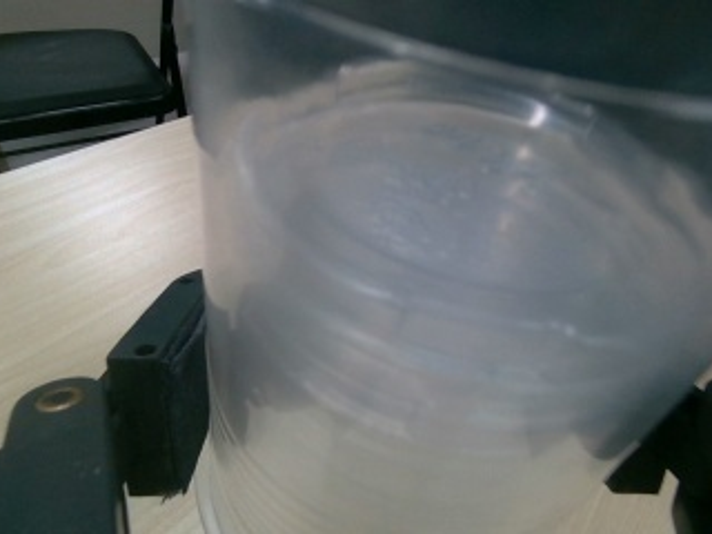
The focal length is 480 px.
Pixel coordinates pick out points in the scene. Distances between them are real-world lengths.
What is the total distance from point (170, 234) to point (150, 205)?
0.035m

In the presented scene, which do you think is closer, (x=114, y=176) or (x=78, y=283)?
(x=78, y=283)

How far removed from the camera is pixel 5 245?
27.6cm

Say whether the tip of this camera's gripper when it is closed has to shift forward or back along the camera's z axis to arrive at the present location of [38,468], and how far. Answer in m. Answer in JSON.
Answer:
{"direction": "back", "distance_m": 0.063}

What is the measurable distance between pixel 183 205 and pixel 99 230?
0.184 feet

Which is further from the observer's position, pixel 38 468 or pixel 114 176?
pixel 114 176

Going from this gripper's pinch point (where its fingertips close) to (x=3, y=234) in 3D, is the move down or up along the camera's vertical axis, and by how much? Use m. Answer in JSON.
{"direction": "up", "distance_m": 0.027}

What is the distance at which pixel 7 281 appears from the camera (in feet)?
0.843

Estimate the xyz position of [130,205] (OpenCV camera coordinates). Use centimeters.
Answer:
(-15.3, -4.1, 31.8)

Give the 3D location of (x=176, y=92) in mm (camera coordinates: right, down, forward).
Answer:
(-372, -363, 981)

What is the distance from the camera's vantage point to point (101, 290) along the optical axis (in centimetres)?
26.2

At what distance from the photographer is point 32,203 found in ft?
1.006

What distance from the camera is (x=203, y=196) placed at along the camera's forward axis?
325 millimetres

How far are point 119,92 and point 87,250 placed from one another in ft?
2.524

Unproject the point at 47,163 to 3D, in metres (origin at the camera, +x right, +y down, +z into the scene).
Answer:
(-0.225, -0.076, 0.339)

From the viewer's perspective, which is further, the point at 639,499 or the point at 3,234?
the point at 3,234

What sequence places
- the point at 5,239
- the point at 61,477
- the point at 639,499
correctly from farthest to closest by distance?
the point at 5,239 → the point at 639,499 → the point at 61,477

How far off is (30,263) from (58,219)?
1.63 inches

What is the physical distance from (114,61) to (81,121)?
0.194m

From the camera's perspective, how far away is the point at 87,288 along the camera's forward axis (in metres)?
0.262

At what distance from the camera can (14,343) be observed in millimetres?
230

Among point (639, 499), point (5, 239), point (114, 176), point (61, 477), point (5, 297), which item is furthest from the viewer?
point (114, 176)

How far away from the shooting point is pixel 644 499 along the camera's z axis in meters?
0.222

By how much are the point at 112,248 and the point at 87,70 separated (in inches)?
33.93

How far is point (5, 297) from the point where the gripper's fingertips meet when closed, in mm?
236

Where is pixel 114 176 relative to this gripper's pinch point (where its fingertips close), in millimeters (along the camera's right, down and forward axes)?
(-178, -73, 225)

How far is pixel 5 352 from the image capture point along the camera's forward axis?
0.226 metres
